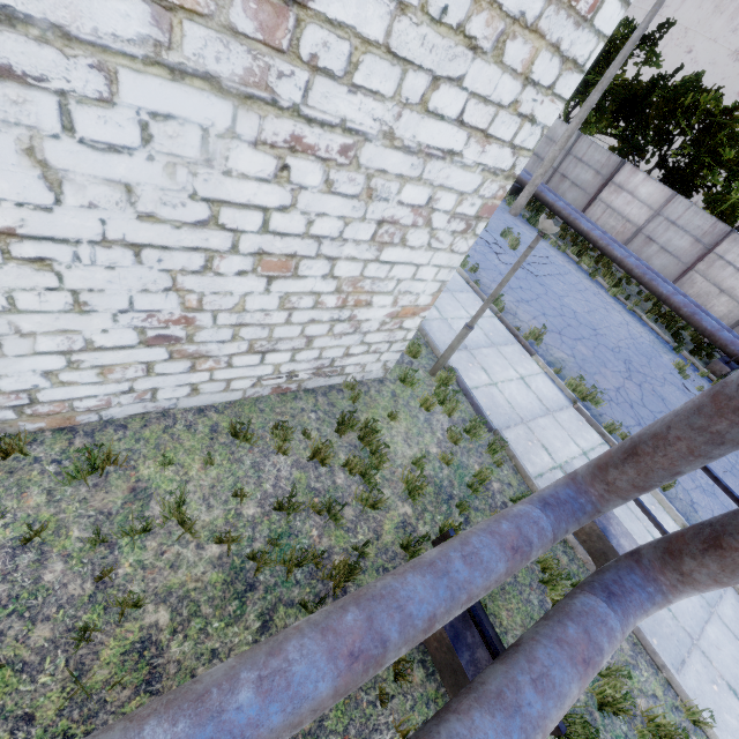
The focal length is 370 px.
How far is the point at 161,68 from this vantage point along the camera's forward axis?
222 cm

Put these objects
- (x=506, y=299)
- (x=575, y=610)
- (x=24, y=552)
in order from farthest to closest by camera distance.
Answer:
(x=506, y=299), (x=575, y=610), (x=24, y=552)

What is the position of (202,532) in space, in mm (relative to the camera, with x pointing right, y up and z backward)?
(-1793, -1756, -3971)

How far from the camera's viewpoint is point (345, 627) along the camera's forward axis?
9.15 ft

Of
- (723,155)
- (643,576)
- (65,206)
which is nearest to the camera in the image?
(65,206)

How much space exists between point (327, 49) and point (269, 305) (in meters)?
2.31

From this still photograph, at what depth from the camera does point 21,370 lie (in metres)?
3.35

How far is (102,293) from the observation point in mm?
3135

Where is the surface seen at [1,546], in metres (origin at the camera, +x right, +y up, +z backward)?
(-3.28, -1.58, -3.29)

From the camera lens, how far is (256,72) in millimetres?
2439

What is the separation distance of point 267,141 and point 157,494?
3.67 metres

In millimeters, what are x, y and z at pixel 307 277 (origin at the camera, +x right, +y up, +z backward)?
(-674, 1002, -4031)

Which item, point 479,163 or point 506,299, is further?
point 506,299

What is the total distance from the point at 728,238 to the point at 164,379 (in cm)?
2099

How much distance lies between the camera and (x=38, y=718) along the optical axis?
9.05ft

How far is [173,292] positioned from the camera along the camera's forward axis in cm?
343

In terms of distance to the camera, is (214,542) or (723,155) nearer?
(214,542)

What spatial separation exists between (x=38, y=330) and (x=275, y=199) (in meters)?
2.30

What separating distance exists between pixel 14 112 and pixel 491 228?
15340mm

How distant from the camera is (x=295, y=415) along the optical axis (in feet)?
17.8

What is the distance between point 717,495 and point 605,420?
2960mm

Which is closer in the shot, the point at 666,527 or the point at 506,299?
the point at 666,527

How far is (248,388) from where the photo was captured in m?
5.12
